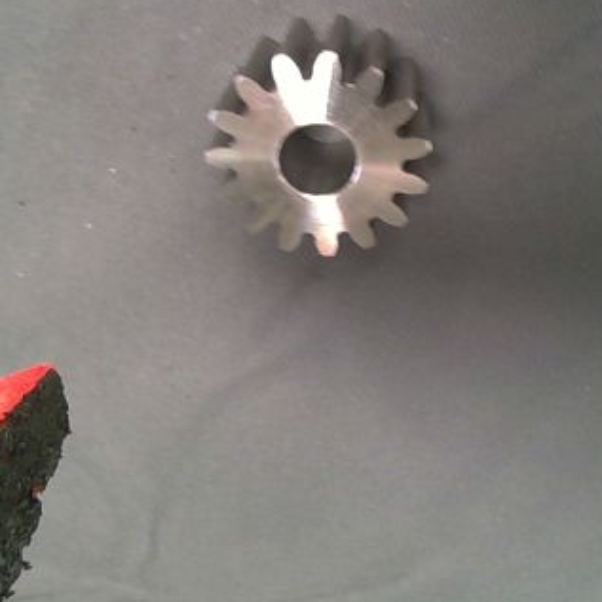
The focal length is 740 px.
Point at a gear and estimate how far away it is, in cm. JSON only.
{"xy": [321, 120], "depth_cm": 13.2}
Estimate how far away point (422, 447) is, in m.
0.204
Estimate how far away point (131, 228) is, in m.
0.174
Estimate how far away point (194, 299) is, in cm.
18.3
